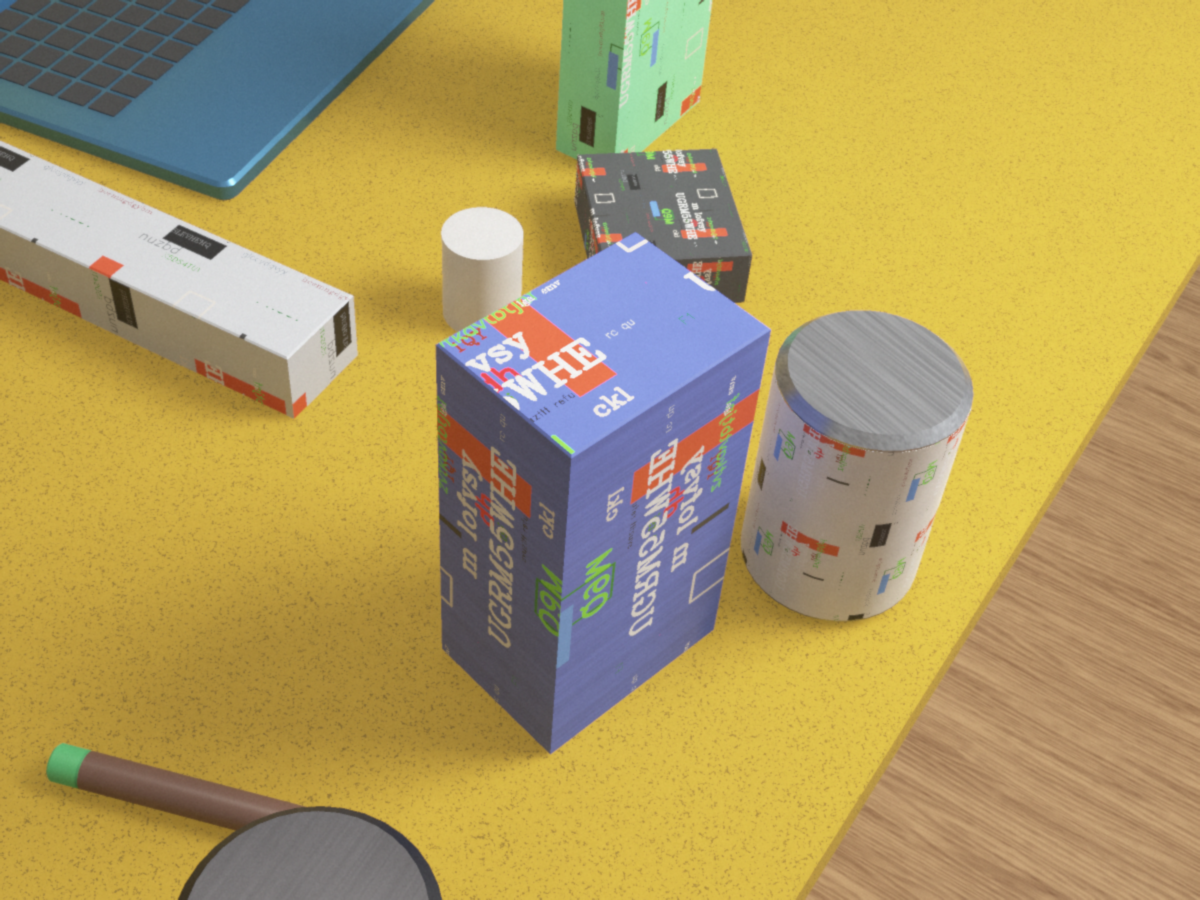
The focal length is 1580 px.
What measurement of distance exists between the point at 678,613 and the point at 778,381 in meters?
0.096

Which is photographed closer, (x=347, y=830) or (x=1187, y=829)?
(x=347, y=830)

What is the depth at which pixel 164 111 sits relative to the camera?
828mm

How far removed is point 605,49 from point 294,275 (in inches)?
7.83

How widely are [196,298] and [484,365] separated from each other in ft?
0.815

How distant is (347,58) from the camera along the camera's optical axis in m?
0.871

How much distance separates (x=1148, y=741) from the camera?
1422 millimetres

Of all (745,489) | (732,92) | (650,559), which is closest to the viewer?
(650,559)

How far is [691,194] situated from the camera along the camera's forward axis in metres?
0.776

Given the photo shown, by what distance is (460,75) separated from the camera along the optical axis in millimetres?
887

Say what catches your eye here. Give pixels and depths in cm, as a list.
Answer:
- can (852, 462): 56.9 cm
- marker (159, 788): 55.6 cm

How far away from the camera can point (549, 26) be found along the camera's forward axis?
92.7 centimetres

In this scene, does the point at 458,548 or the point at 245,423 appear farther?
the point at 245,423

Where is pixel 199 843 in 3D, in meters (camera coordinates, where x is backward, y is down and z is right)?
(-0.558, 0.139, -0.142)

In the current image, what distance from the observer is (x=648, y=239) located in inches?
29.53

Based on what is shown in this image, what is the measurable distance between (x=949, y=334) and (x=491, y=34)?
33.5cm

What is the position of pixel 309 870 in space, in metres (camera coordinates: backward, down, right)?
(-0.434, 0.116, -0.080)

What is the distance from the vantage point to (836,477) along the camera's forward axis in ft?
1.892
